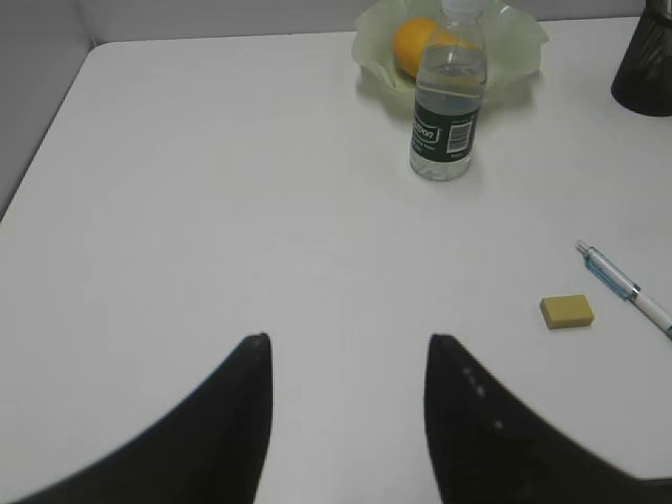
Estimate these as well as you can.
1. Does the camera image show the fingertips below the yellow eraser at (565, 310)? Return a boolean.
True.
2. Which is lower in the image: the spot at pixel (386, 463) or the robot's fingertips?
The spot at pixel (386, 463).
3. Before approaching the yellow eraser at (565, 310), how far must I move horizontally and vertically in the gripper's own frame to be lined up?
Right 16.7 cm; down 11.6 cm.
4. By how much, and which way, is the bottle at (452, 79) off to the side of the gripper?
Right 8.9 cm.
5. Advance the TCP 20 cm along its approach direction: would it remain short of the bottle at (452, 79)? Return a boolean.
True
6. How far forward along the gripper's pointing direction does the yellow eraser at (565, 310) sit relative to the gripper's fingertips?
24.3 cm.
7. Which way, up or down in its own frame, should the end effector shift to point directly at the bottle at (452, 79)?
Up.
